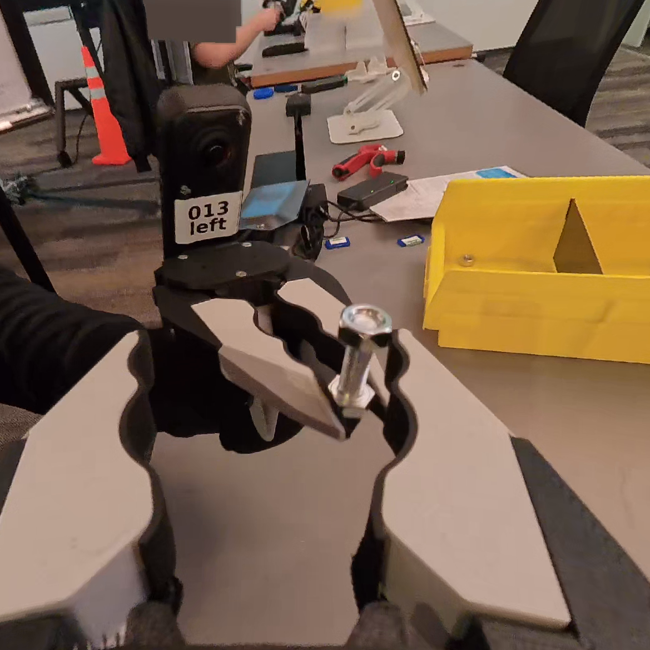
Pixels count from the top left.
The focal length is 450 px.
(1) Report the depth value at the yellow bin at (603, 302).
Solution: 16.8in
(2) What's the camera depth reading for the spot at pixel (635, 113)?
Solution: 126.8in
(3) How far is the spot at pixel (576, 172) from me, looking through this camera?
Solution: 34.4in
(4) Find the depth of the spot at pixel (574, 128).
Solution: 42.0in
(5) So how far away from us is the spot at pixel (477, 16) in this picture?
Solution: 183.0in
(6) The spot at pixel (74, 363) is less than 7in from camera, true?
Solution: nope
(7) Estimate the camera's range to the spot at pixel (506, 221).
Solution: 23.7in
